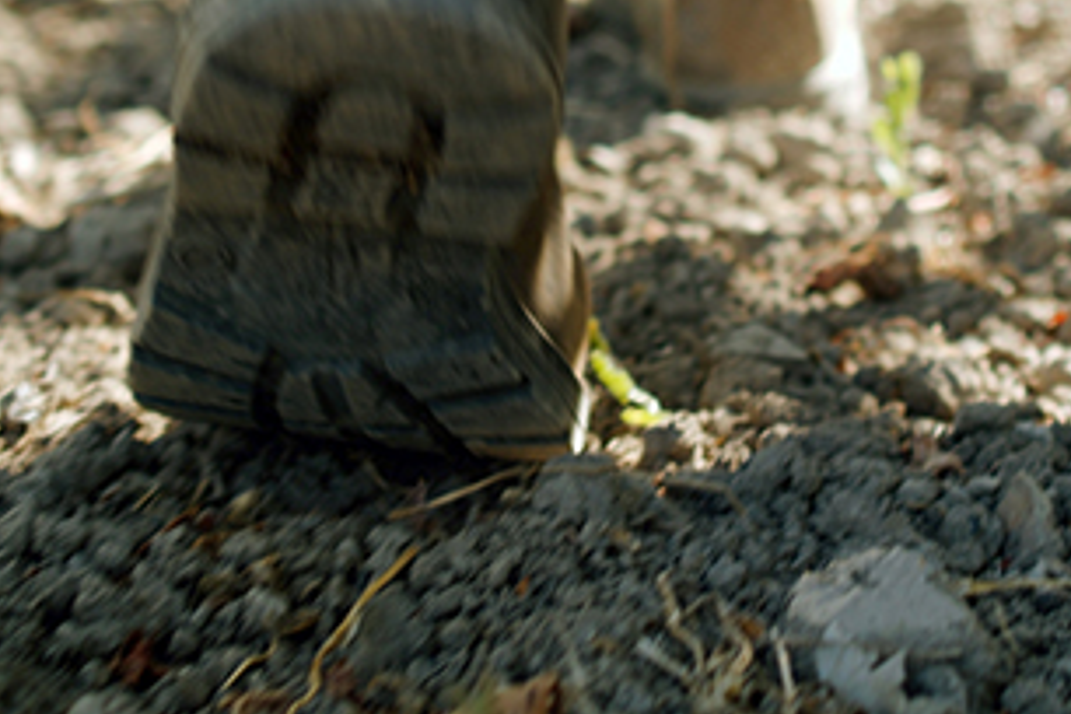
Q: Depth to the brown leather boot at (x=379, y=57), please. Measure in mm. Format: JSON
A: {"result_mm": 643}
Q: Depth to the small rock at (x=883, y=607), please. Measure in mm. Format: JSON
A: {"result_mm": 703}
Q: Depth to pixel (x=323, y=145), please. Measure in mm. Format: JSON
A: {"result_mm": 656}
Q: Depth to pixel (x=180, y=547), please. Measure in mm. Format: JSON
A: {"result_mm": 739}
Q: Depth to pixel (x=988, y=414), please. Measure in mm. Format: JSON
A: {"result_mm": 821}
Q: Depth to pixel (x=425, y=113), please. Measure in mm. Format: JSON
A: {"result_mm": 653}
